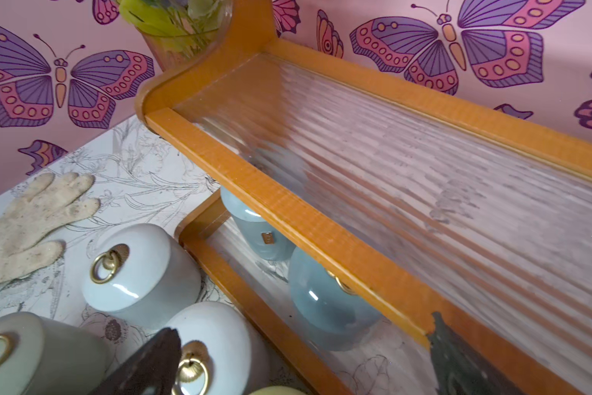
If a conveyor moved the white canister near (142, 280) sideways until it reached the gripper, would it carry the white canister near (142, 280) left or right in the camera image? right
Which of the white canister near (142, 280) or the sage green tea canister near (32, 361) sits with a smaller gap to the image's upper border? the white canister
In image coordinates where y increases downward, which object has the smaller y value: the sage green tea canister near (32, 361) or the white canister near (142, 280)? the white canister
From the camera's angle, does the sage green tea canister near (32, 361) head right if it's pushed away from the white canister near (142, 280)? no
